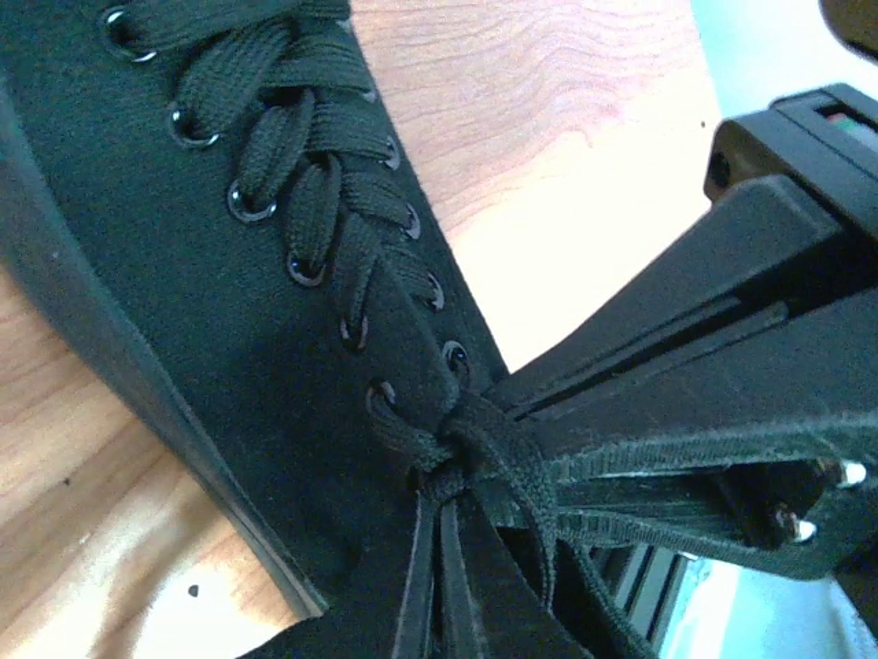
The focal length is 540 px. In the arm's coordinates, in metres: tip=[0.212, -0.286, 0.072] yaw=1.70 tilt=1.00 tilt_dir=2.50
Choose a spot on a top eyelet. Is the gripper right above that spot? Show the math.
Top eyelet: pixel (111, 30)
Spot straight below the gripper: (350, 513)
Error right in the image ≈ -0.055 m
Error up in the image ≈ 0.082 m
Image right, in the arm's axes = (cos(yaw), sin(yaw)) = (cos(1.70), sin(1.70)) = (-0.129, 0.992)
Image up, in the arm's axes = (-sin(yaw), cos(yaw)) = (-0.992, -0.129)
Move = error right * image right + error up * image up = -0.055 * (-0.129, 0.992) + 0.082 * (-0.992, -0.129) = (-0.074, -0.065) m
Target = tip + move = (0.212, -0.286) + (-0.074, -0.065) = (0.138, -0.351) m
Distance to move = sqrt((-0.074)^2 + (-0.065)^2) = 0.098 m
Lined up (within 0.02 m)? 0.098 >= 0.02, so no
